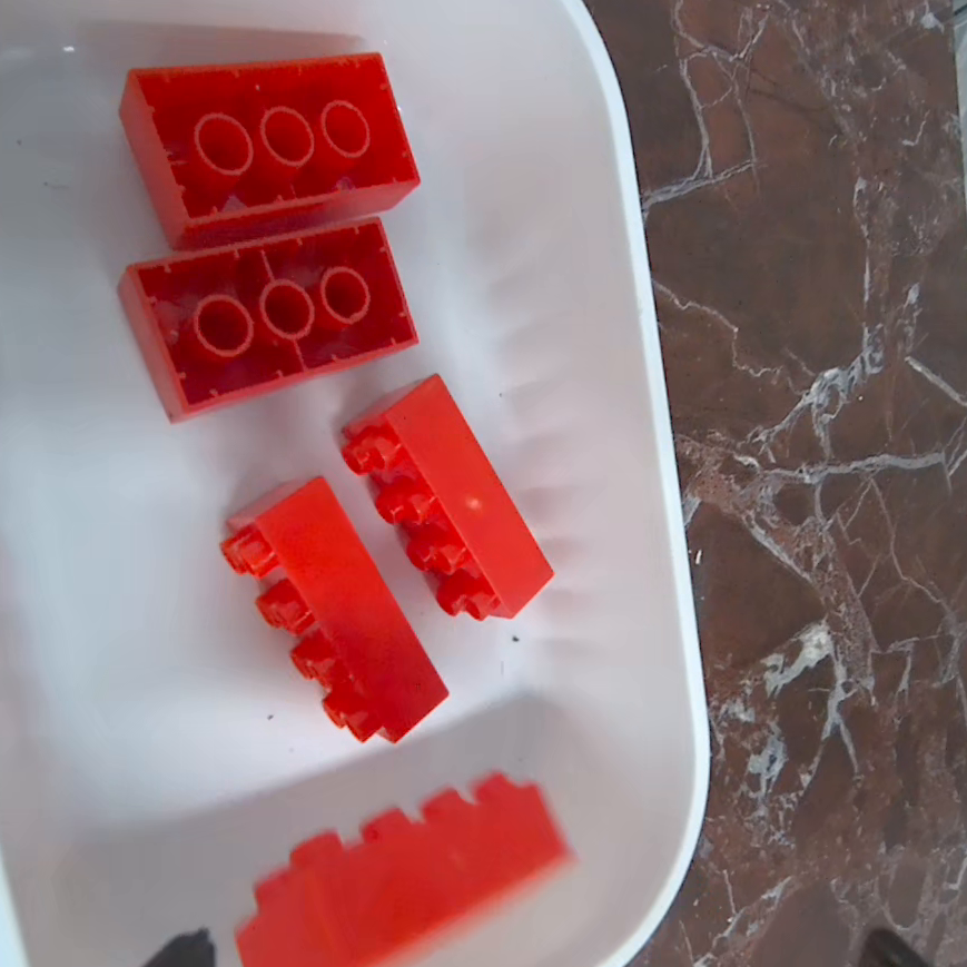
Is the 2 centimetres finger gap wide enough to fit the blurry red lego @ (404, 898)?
No
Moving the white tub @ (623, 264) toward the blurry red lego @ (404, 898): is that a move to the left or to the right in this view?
Left
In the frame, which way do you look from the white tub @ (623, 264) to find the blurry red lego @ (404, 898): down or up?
Down
